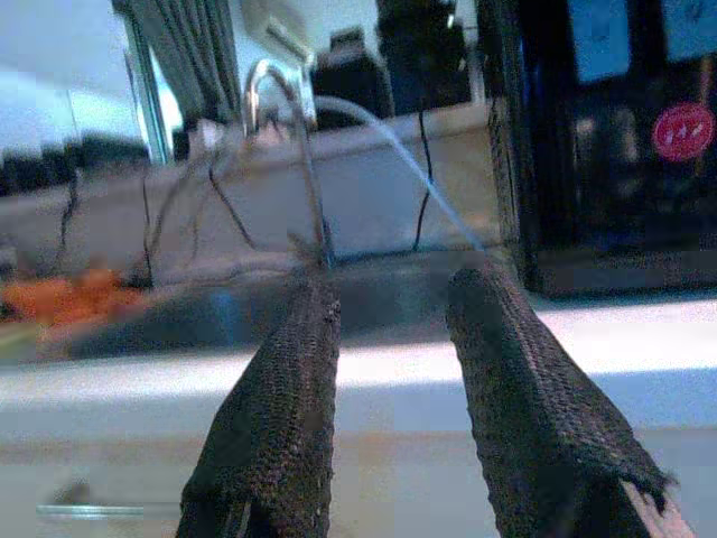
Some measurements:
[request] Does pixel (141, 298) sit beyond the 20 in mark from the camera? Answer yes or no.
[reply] Yes
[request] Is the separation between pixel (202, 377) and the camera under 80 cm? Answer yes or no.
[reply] Yes
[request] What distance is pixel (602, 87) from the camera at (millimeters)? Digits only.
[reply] 382
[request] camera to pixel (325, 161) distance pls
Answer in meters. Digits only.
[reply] 0.764
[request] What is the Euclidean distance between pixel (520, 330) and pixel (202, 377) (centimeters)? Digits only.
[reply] 29.1
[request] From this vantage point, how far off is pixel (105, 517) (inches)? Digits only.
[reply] 13.9
